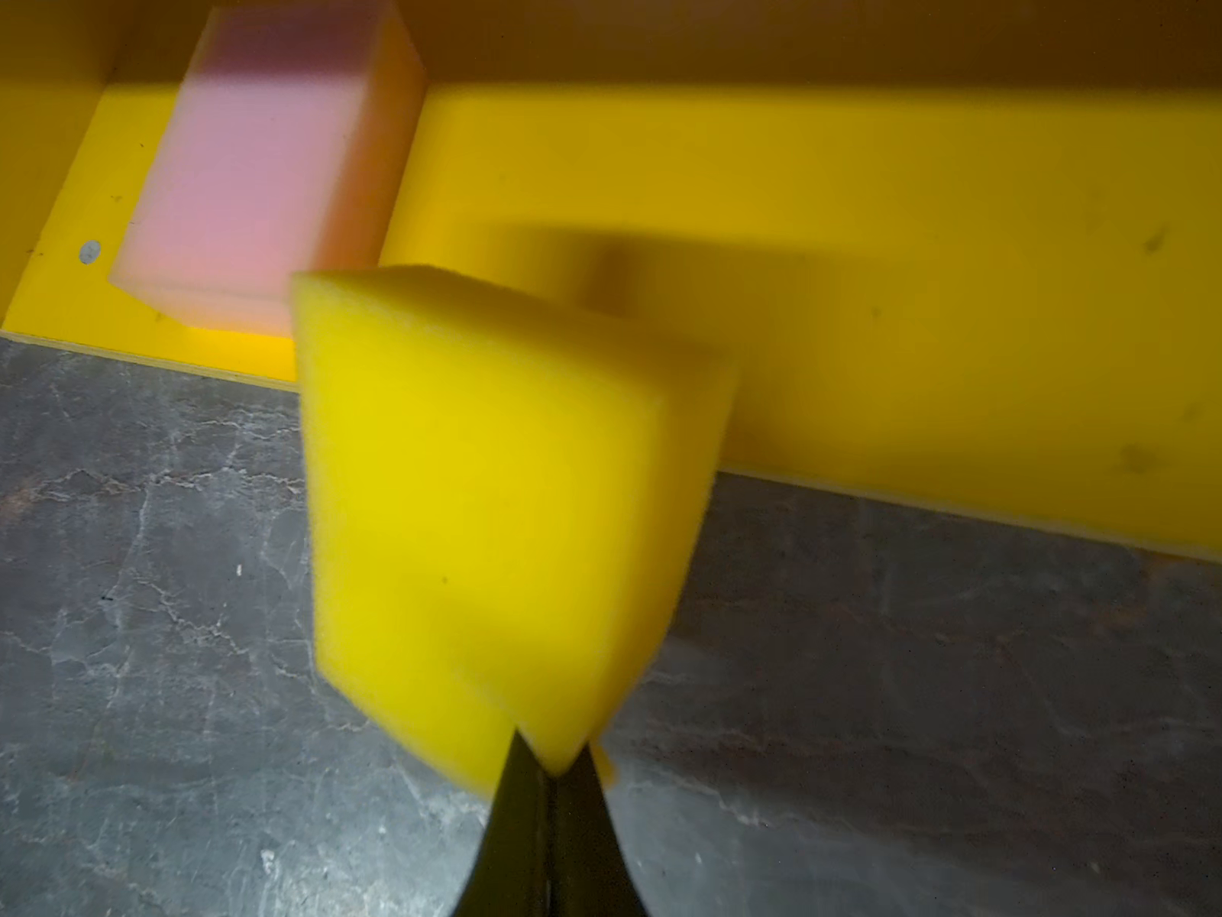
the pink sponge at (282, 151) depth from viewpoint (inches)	6.1
